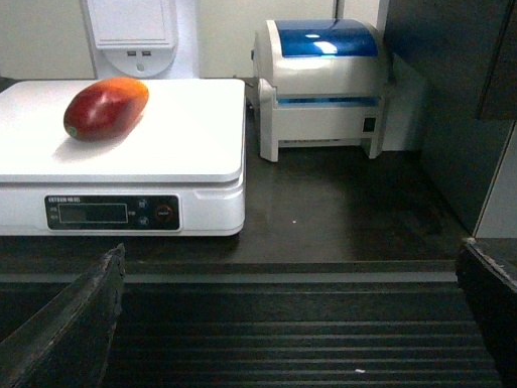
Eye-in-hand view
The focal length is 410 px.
gripper pushed 6in where it points... still short of the dark red mango?
A) Yes
B) No
A
From the wrist camera, does the dark red mango show up left or right of the gripper?
A) right
B) left
B
